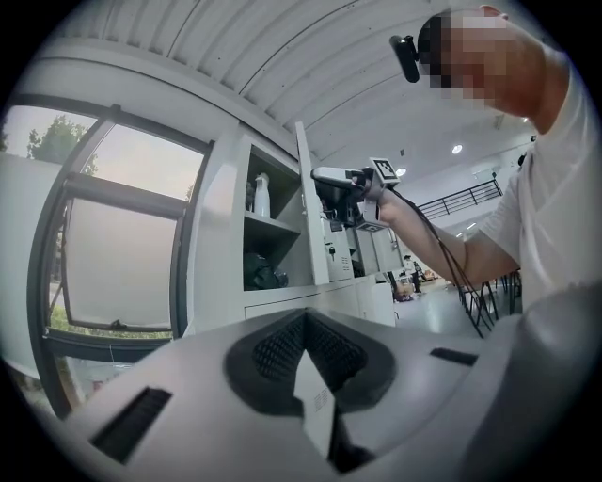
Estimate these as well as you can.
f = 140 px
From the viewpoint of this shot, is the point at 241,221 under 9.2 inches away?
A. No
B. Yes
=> A.
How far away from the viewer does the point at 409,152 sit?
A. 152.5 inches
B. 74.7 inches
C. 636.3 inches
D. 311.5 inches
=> A.
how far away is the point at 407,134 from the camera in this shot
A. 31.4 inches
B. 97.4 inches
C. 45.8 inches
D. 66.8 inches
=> C.
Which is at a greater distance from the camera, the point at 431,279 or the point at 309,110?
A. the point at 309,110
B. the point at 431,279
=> B.
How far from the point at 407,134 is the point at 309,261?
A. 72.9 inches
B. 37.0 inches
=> A.
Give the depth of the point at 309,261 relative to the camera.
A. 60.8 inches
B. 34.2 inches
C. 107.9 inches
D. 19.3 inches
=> D.
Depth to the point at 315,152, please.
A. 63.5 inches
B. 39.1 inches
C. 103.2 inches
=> A.
